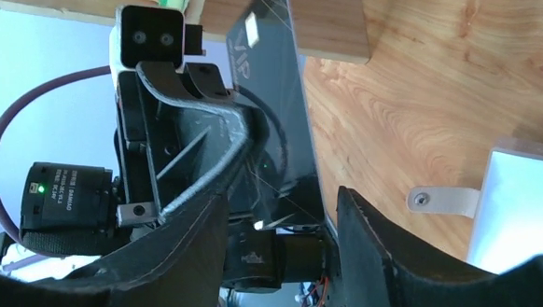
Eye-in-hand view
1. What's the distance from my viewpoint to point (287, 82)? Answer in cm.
13.4 centimeters.
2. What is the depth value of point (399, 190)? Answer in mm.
I'd say 394 millimeters.
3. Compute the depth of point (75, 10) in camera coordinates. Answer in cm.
Its depth is about 36.7 centimeters.
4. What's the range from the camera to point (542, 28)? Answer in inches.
It's roughly 10.2 inches from the lens.
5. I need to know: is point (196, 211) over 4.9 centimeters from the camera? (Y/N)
Y
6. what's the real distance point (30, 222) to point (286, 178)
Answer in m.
Around 0.201 meters.
